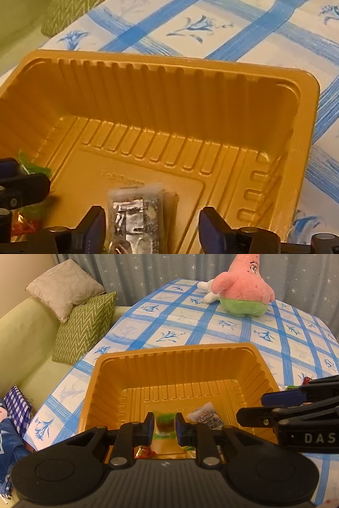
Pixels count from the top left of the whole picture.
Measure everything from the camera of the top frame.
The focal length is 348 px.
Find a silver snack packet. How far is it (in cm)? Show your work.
Position in the image: (136, 244)
Edges: (108, 248), (166, 244)
Span in pixels = √((166 − 108)² + (248 − 244)²) = 58 px
True span ≈ 3.9 cm
Distance from the camera = focal length × true span ÷ span in pixels = 348 × 3.9 ÷ 58 = 23.4 cm
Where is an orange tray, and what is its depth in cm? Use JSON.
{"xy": [305, 108], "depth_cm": 19.4}
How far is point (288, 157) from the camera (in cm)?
18.0
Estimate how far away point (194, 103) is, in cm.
26.4
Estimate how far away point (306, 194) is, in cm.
23.0
